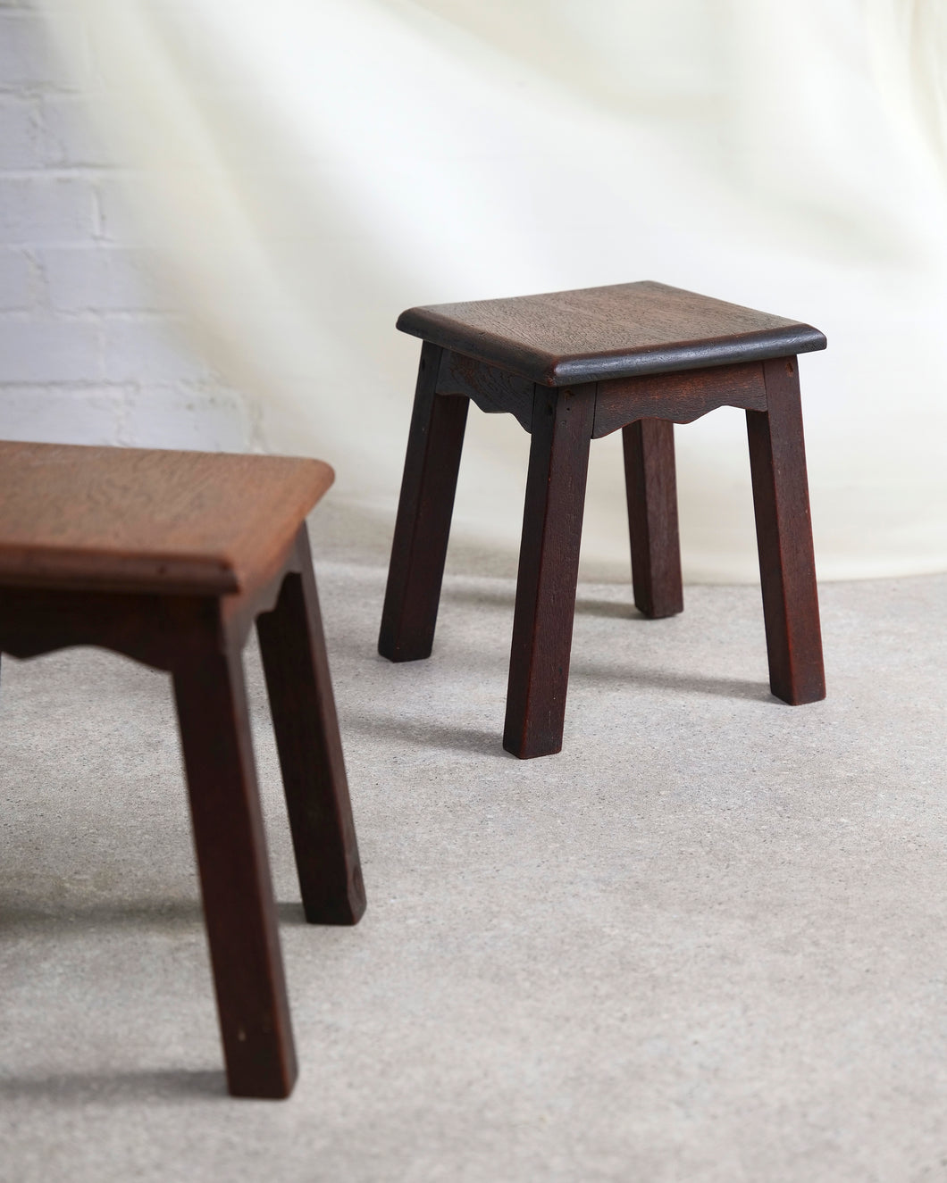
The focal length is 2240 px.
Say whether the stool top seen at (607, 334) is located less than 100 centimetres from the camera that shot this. no
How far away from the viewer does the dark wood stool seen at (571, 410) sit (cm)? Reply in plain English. Along the camera's viewing axis, the dark wood stool seen at (571, 410) is 181.2 centimetres out.
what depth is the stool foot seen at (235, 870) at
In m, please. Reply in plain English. The stool foot seen at (235, 870) is at a depth of 1.434 metres.
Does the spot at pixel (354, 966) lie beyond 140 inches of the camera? no
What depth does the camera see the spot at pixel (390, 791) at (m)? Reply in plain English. The camera sees the spot at pixel (390, 791) at a depth of 1.812 metres.
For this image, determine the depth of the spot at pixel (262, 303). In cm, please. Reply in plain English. The range from the camera to the spot at pixel (262, 303) is 240.0 centimetres.
